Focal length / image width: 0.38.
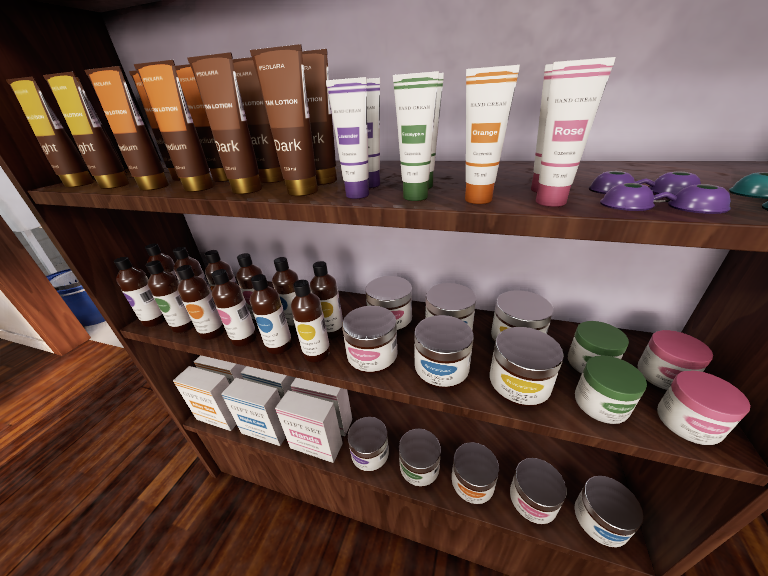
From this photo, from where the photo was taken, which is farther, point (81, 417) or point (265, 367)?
point (81, 417)

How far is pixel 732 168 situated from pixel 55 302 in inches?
97.26

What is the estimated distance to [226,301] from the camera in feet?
1.93

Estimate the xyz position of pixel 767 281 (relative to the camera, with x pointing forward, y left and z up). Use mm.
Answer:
(432, -533, 9)

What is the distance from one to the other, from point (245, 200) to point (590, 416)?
59.1 centimetres

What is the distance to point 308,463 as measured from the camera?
0.80m

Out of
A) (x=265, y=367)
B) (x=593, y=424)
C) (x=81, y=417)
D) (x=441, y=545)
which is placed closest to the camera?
(x=593, y=424)

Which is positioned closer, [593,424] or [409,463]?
[593,424]

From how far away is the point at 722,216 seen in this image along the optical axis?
0.930 ft

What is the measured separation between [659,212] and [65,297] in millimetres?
2507

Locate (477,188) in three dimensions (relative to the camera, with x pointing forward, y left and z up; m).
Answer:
(0.341, -0.102, 0.109)

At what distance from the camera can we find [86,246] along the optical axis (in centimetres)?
64.3

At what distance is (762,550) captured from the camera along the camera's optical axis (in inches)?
32.77

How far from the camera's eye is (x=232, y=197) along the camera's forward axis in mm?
434

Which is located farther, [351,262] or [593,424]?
[351,262]

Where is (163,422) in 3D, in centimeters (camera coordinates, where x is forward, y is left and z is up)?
(127.3, 90.2, -55.0)

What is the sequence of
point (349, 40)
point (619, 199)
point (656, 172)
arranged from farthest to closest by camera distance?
1. point (349, 40)
2. point (656, 172)
3. point (619, 199)

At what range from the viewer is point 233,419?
889mm

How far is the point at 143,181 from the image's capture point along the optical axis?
0.49 m

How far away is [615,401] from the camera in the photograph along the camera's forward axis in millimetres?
434

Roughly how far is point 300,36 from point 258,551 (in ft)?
4.13

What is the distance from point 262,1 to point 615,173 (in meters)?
0.61

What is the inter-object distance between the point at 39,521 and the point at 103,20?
1.43m
